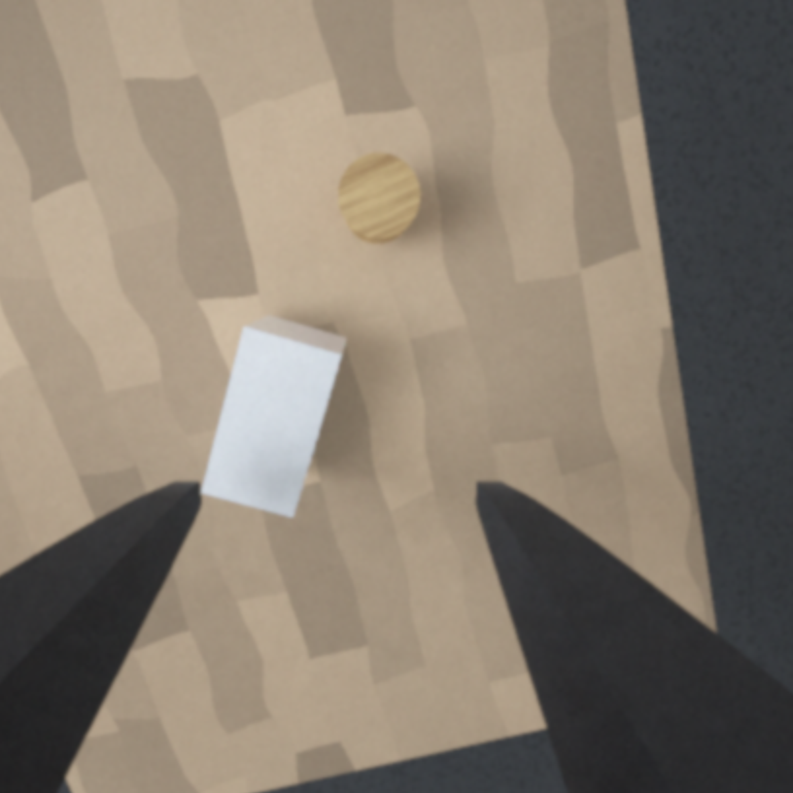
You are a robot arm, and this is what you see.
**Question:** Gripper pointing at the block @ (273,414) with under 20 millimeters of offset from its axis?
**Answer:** No

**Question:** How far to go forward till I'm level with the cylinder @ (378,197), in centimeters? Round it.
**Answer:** Approximately 3 centimeters

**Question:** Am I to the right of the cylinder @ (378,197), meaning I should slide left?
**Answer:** No

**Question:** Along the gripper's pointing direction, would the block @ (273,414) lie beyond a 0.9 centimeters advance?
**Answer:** Yes

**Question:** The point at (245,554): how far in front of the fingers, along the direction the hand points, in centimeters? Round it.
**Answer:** Approximately 6 centimeters

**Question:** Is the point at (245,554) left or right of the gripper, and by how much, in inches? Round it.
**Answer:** Left 2 inches

